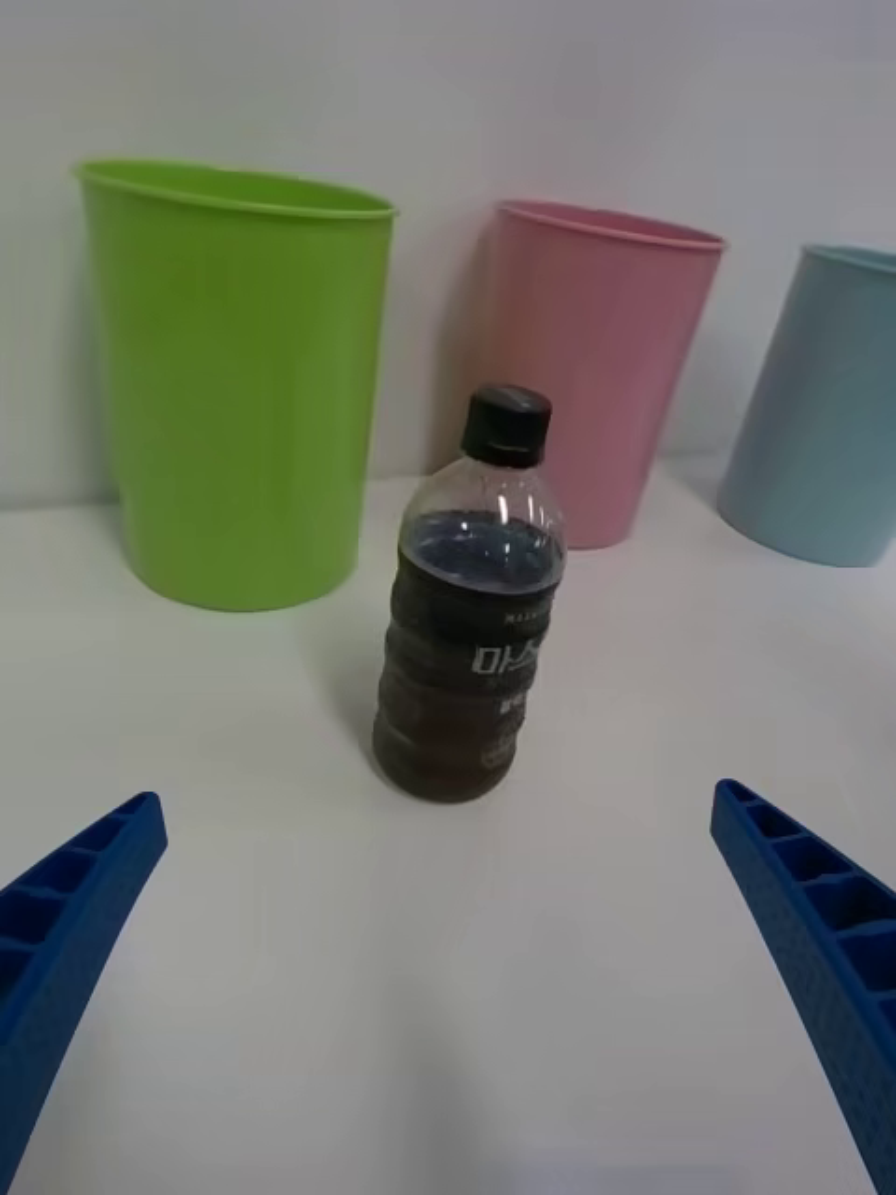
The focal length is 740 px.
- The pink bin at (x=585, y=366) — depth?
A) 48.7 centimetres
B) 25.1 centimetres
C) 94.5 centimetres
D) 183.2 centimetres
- A
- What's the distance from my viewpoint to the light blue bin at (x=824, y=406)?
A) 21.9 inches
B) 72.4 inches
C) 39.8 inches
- A
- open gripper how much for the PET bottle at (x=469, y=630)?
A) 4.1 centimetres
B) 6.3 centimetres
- B
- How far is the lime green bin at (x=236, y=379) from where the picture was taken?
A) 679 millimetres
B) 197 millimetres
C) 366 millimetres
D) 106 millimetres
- C
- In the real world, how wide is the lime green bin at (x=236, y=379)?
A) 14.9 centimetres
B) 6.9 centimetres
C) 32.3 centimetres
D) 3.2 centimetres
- A
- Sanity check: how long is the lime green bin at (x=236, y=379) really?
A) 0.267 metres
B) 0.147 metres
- A
